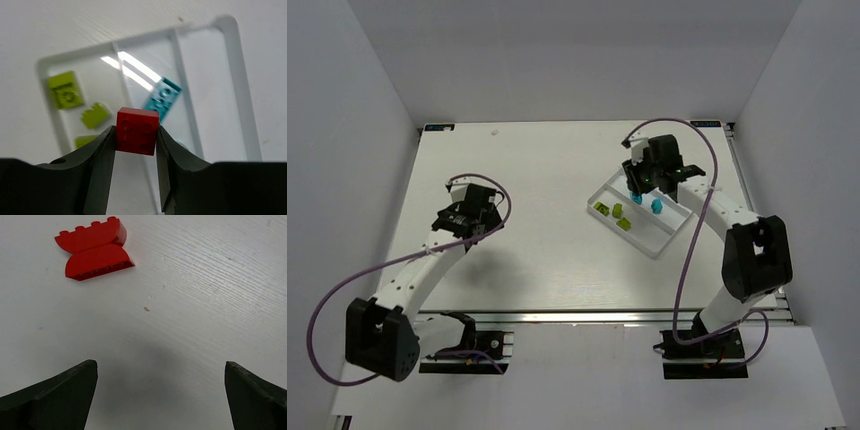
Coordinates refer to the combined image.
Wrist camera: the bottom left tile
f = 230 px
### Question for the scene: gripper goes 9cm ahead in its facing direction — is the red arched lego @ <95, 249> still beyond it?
yes

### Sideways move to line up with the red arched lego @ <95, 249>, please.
left by 6.3cm

